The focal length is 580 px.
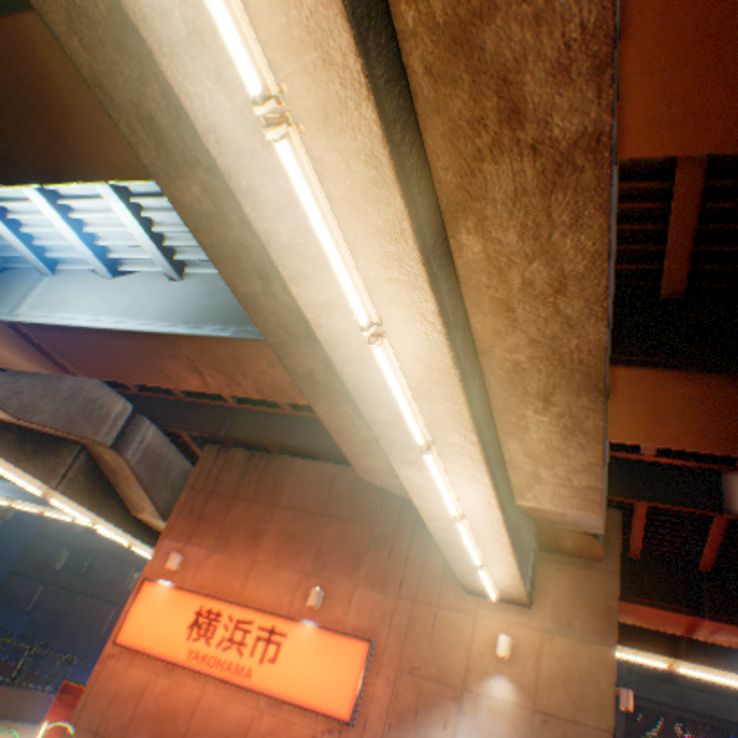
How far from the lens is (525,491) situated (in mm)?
9697

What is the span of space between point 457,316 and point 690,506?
10867 mm

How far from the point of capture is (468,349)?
6.38 metres

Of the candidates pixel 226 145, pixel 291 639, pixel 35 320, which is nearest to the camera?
pixel 226 145

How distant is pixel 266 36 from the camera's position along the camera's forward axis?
3.44m

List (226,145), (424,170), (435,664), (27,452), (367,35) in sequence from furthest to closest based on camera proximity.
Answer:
(27,452), (435,664), (424,170), (226,145), (367,35)

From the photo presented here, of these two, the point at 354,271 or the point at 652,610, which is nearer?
the point at 354,271

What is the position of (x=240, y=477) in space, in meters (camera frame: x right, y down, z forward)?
(-3.76, 3.13, 17.72)

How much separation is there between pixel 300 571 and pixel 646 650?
12637mm

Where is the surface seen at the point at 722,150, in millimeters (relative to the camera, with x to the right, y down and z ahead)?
(3016, -1862, 4637)

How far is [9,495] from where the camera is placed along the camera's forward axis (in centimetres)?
3243

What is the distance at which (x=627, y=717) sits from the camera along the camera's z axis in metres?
33.1

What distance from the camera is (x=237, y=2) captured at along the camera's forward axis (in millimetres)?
3284

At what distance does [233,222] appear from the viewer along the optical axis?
6059 mm

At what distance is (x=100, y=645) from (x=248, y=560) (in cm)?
3446

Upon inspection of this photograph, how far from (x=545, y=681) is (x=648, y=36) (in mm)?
12471

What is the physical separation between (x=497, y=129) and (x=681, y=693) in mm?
37306

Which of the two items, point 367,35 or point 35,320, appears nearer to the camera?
point 367,35

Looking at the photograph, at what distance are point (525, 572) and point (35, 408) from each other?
12.9 metres

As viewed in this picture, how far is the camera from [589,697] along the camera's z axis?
1220cm

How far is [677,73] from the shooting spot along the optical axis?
422 centimetres

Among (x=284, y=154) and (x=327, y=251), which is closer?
(x=284, y=154)

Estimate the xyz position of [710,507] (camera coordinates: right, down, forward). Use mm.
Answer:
(7951, 3176, 13454)
